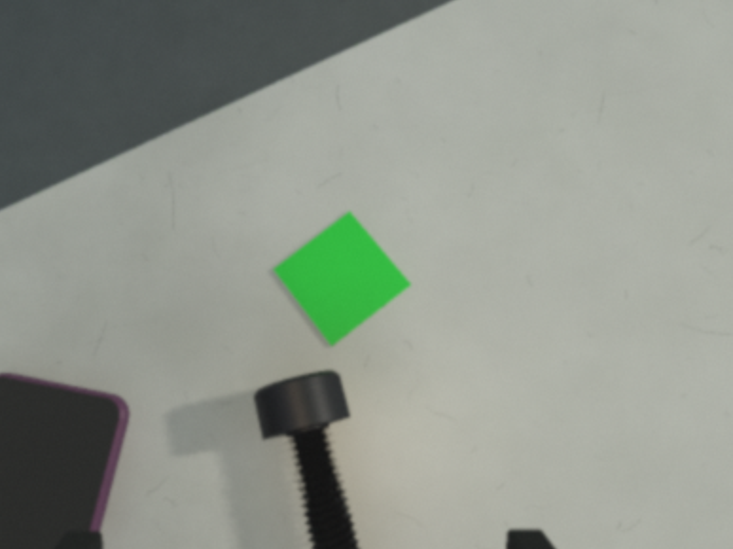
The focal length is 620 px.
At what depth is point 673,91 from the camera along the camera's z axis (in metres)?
0.309

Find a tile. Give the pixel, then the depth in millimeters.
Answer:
(341, 279), 293 millimeters

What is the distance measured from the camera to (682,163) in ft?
0.986

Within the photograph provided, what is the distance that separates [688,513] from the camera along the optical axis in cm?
26.5

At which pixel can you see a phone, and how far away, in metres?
(17, 496), 0.270 metres

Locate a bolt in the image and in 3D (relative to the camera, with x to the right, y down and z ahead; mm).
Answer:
(324, 496), at (-17, 87, 247)

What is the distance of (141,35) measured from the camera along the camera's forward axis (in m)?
1.324

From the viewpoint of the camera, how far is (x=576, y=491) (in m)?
0.269

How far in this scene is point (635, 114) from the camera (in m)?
0.308

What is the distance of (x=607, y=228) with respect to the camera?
11.61 inches

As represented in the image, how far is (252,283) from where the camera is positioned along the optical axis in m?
0.297
